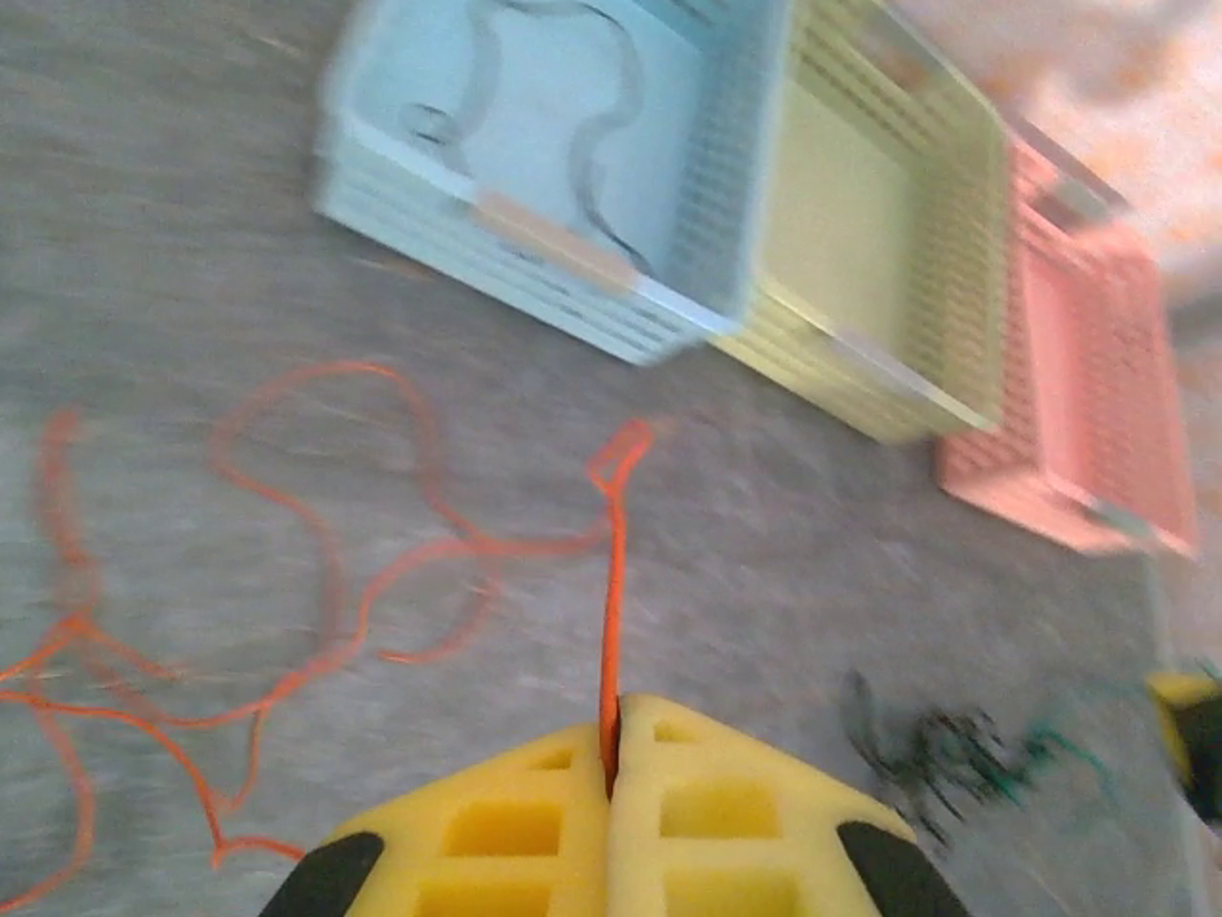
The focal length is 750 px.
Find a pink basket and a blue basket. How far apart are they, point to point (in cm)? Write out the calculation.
Pink basket: pixel (1089, 449), depth ~ 66.3 cm
Blue basket: pixel (596, 195), depth ~ 45.2 cm
Offset in the image plane ~ 46.2 cm
Depth offset = 66.3 - 45.2 = 21.1 cm
Straight-line distance = sqrt(offset in the image plane**2 + depth offset**2) = sqrt(46.2**2 + 21.1**2) = 50.8 cm
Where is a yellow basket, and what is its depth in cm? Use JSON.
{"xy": [881, 262], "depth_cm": 58.7}
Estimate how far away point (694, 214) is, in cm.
45.9
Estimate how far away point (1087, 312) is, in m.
0.70
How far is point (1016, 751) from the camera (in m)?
0.54
